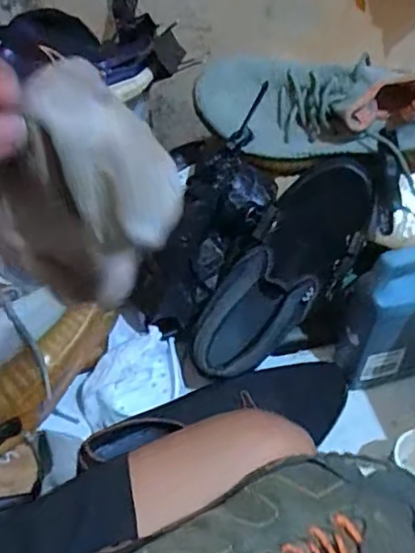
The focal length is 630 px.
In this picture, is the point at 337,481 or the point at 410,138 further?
the point at 410,138

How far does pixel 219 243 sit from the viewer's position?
73.6 cm

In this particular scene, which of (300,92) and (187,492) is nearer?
(187,492)

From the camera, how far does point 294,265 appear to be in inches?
27.36

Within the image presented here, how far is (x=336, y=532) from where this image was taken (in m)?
0.405

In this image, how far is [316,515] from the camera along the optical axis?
405 millimetres

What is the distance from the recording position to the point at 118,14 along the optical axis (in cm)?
72.9

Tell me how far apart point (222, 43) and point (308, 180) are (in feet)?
0.789

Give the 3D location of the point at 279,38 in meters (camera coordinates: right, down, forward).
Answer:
(0.092, -0.302, 0.783)

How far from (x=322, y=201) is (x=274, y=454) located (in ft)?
1.046

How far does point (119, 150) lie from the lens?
0.216 m

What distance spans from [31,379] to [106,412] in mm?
125

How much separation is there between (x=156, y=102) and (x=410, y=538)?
658mm

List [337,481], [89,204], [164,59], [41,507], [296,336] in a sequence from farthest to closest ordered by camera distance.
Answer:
[296,336] > [164,59] > [41,507] > [337,481] > [89,204]

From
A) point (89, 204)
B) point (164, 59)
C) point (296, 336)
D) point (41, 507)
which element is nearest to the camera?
point (89, 204)

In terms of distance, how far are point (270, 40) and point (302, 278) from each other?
0.319 m

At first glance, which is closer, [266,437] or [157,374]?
[266,437]

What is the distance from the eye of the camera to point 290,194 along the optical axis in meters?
0.703

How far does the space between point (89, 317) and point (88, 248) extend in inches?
13.11

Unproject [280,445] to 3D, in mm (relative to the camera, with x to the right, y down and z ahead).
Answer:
(55, 125, 473)

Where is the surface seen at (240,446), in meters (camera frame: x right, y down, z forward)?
(0.025, 0.127, 0.477)

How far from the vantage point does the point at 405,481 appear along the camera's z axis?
42.3cm

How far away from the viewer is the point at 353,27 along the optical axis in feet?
2.454
